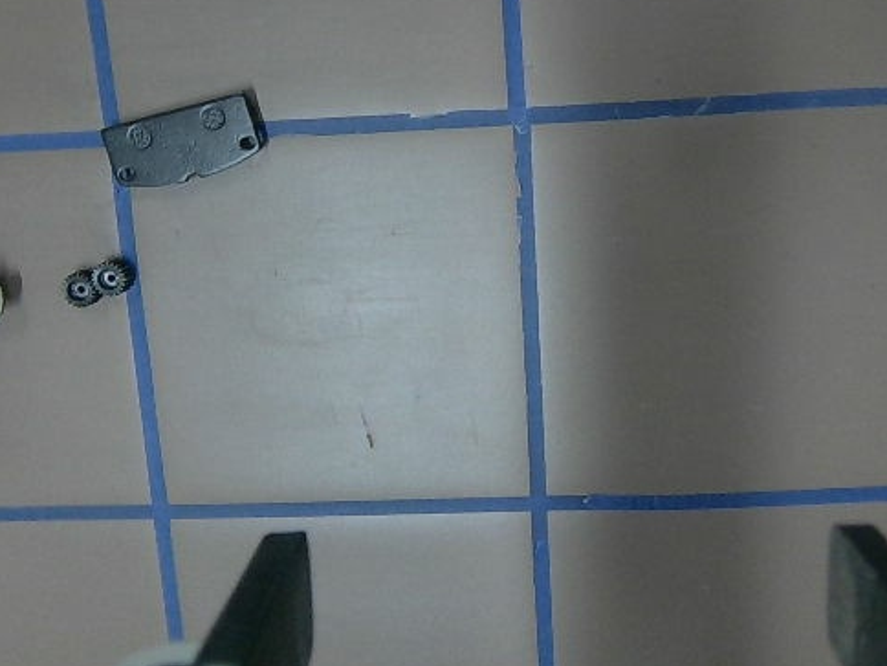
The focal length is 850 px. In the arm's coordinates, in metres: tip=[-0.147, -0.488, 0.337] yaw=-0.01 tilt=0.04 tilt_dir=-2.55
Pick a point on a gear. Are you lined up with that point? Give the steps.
Gear: pixel (98, 281)
Going straight down, the gripper lands at: (544, 257)
Error right in the image: about -0.266 m
Error up in the image: about -0.010 m
Image right, in the arm's axes = (cos(yaw), sin(yaw)) = (cos(-0.01), sin(-0.01)) = (1.000, -0.010)
Image up, in the arm's axes = (-sin(yaw), cos(yaw)) = (0.010, 1.000)
Move = error right * image right + error up * image up = -0.266 * (1.000, -0.010) + (-0.010) * (0.010, 1.000) = (-0.266, -0.007) m
New position = tip + move = (-0.147, -0.488) + (-0.266, -0.007) = (-0.413, -0.495) m
Length of the move = sqrt((-0.266)^2 + (-0.007)^2) = 0.266 m
Lined up (within 0.02 m)? 0.266 >= 0.02, so no
